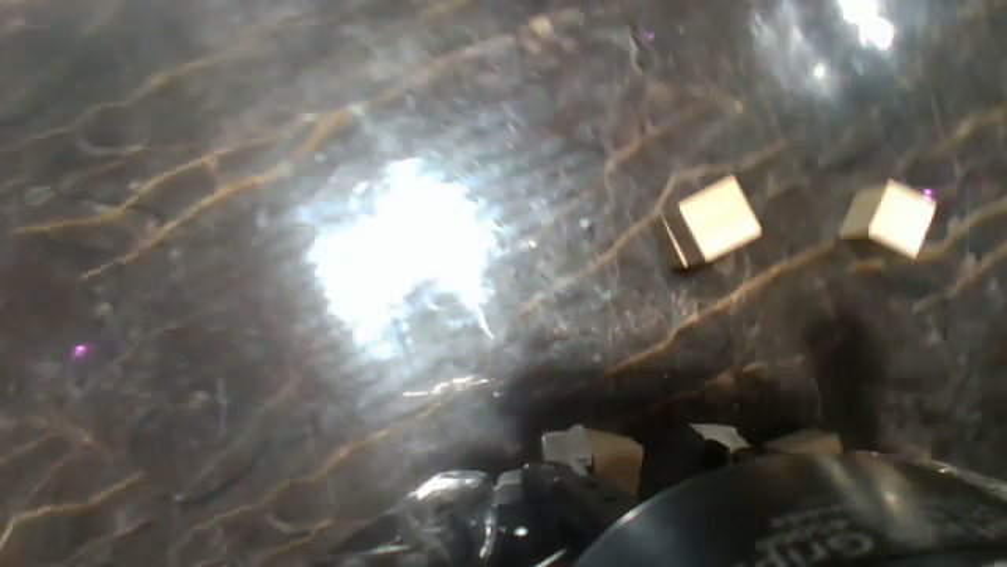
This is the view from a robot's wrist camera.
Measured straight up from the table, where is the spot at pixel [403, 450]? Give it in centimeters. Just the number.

0.0

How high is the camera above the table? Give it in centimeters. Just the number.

23.6

